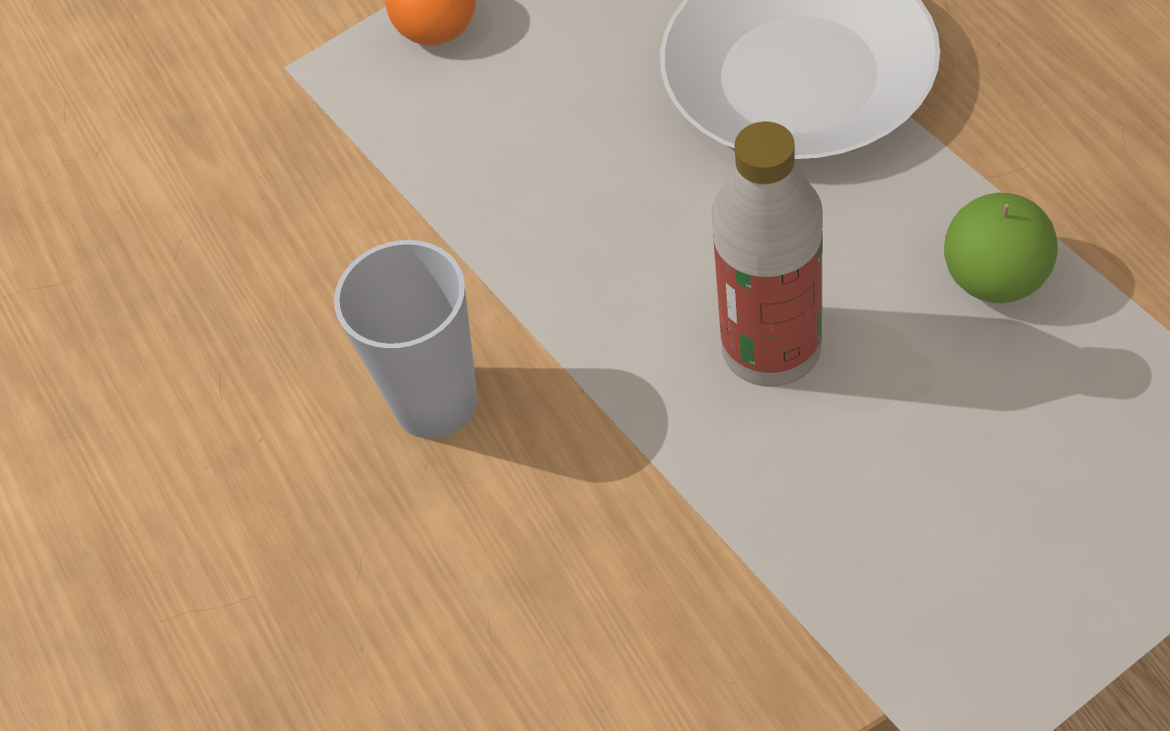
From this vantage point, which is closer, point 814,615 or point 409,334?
point 814,615

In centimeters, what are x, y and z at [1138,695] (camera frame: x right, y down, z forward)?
(53.8, 32.1, 174.3)

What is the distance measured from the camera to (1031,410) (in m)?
1.008

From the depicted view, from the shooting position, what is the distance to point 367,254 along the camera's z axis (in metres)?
0.978

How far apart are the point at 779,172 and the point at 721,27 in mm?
308

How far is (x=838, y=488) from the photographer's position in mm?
994

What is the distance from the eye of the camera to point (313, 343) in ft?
3.564

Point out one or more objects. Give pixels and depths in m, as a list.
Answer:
- bottle (769, 260): 0.932 m

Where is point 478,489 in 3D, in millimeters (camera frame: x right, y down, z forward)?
(-60, 70, 1018)

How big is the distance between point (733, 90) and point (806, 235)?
251mm

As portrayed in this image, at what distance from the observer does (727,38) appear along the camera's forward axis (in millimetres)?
1177

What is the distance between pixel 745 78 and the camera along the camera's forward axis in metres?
1.159

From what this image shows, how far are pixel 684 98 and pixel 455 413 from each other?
0.863 ft

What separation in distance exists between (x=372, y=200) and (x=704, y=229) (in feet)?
0.701

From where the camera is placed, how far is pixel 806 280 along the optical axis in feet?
3.146

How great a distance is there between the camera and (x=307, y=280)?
1.113 meters

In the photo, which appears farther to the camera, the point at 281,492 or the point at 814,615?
the point at 281,492

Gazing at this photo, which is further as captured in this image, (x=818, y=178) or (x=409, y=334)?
(x=818, y=178)
